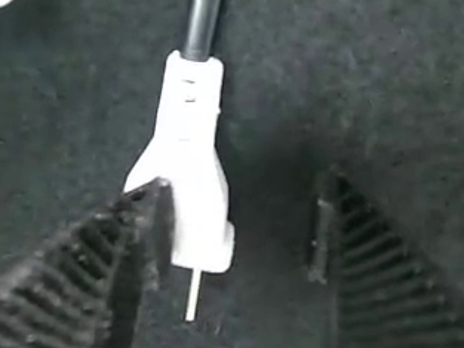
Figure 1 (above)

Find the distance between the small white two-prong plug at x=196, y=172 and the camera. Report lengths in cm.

It's roughly 11.7 centimetres from the lens.

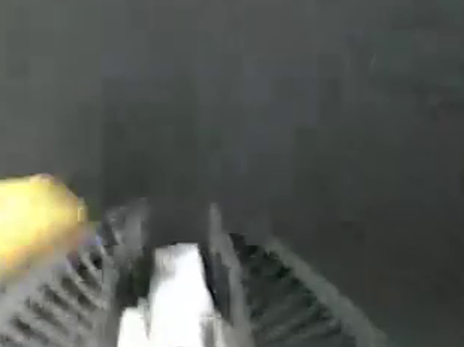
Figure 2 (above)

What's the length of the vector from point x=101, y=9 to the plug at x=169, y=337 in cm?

Roughly 14.7 centimetres.

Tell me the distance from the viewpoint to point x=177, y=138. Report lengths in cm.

Maybe 21.3 centimetres.

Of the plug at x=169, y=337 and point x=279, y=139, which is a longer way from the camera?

Point x=279, y=139, by depth.

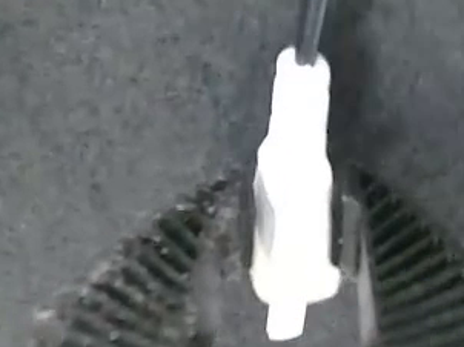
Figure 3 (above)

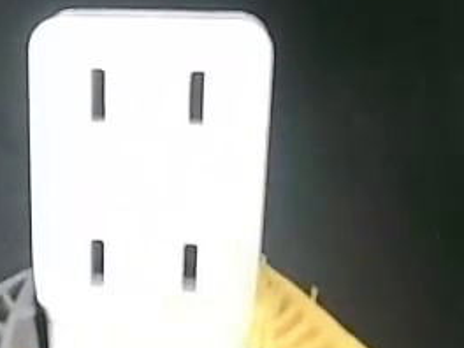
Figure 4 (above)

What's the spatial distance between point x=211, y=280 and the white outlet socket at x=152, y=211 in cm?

Just about 1.3 centimetres.

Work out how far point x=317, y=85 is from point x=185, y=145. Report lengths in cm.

About 5.8 centimetres apart.

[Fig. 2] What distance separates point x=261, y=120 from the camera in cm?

20.6 centimetres or so.

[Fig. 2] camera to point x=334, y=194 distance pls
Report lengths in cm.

Somewhere near 19.4 centimetres.

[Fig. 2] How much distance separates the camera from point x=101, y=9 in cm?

23.2 centimetres from the camera.

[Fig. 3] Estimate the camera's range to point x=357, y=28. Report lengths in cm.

It's roughly 10.6 centimetres from the lens.

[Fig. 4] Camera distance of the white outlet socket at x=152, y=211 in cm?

I'd estimate 11.2 centimetres.

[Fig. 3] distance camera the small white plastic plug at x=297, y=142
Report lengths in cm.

Roughly 11.0 centimetres.

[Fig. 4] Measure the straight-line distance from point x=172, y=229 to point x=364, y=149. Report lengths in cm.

Around 6.3 centimetres, point to point.

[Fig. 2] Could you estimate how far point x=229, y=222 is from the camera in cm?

It's about 20.3 centimetres away.

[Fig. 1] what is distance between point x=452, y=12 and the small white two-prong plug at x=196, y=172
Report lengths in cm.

approx 5.0 centimetres

